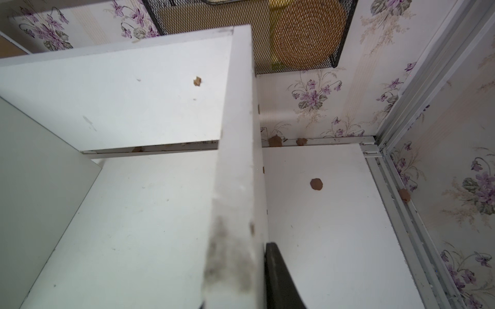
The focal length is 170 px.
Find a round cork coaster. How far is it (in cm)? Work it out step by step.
Position in the image: (310, 26)
Edge pixels: (273, 34), (341, 34)
Size in the image = 341 - 273 = 68 px
Real size ~ 9.7 cm
Depth = focal length * real size / size in the image = 170 * 9.7 / 68 = 24.2 cm
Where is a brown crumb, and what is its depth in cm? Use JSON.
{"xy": [317, 185], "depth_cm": 42.7}
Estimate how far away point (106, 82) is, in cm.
12.5
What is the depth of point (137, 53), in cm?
11.0
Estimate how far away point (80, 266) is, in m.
0.138
